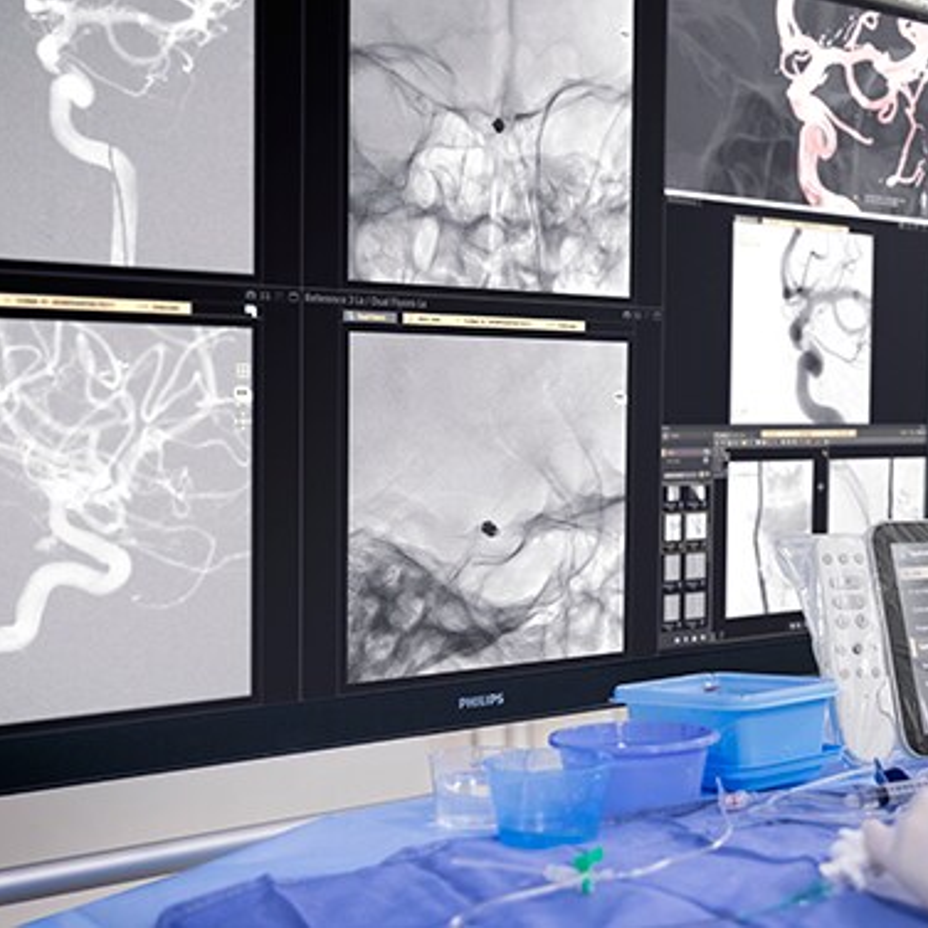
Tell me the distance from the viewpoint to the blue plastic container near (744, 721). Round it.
Around 6 feet.

